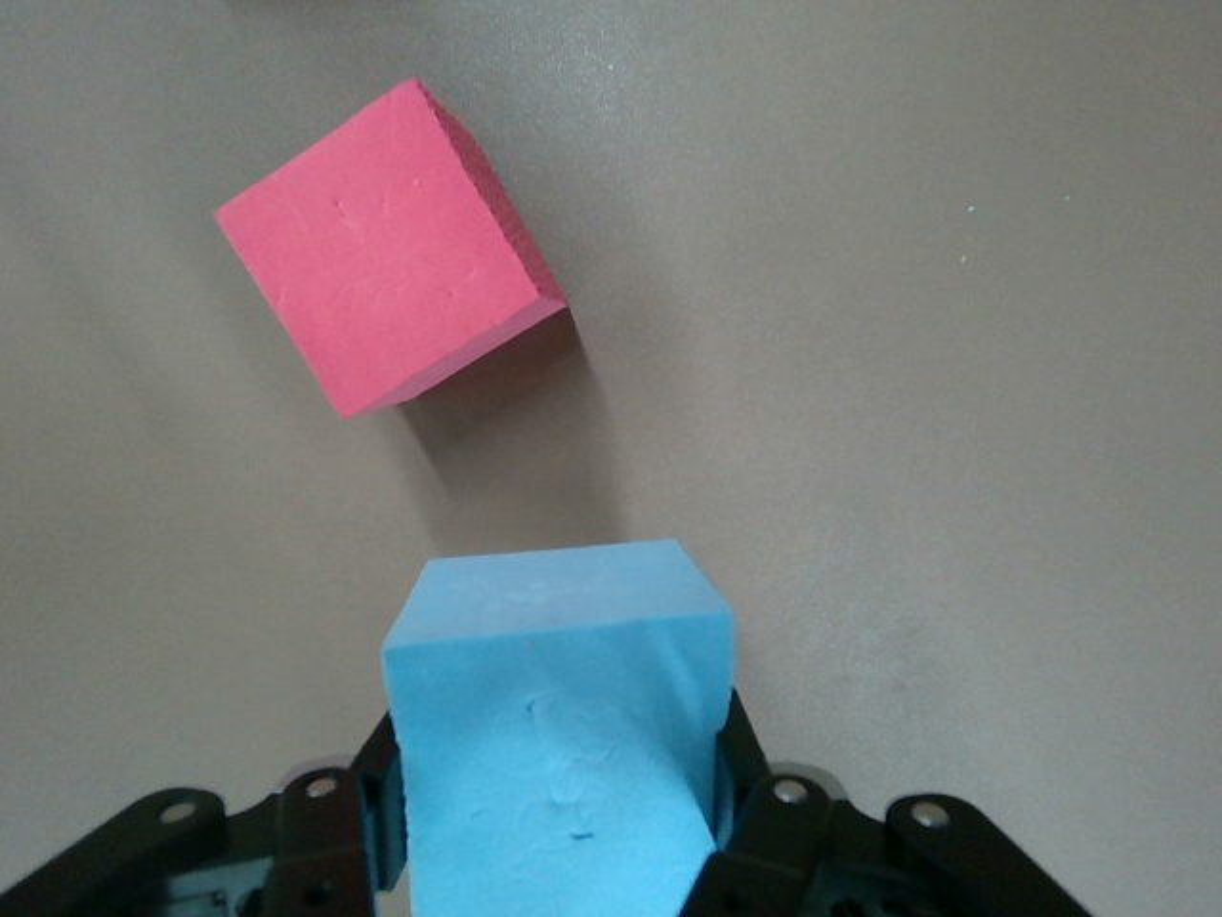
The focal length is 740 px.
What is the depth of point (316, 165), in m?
0.180
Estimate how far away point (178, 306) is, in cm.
24.8
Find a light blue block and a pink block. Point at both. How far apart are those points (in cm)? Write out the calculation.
Light blue block: pixel (558, 679), depth ~ 12.5 cm
Pink block: pixel (384, 243), depth ~ 18.3 cm
Offset in the image plane ~ 10.3 cm
Depth offset = 18.3 - 12.5 = 5.8 cm
Distance = sqrt(offset in the image plane**2 + depth offset**2) = sqrt(10.3**2 + 5.8**2) = 11.8 cm
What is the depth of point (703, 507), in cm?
25.1
